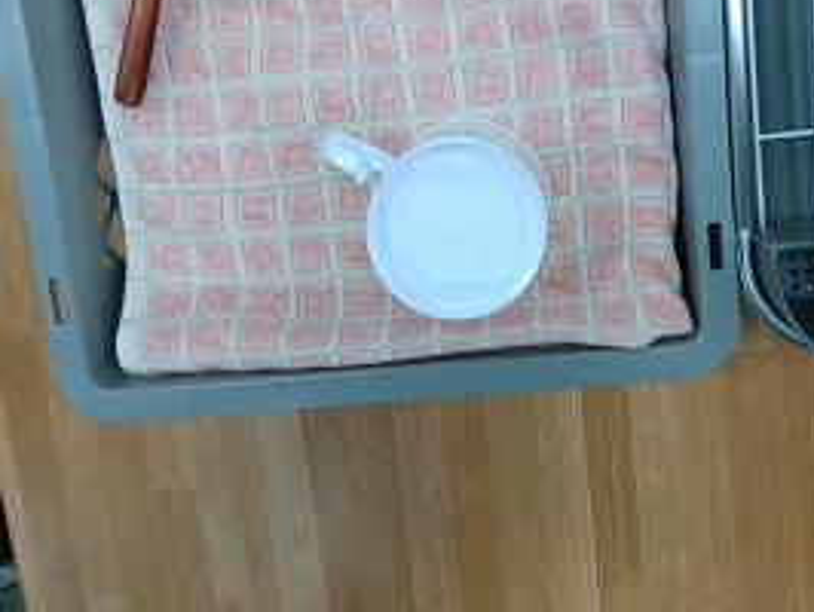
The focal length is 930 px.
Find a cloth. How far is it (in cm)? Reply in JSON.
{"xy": [509, 7], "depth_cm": 40.3}
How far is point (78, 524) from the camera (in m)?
0.559
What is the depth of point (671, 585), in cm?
54.9
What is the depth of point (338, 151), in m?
0.372
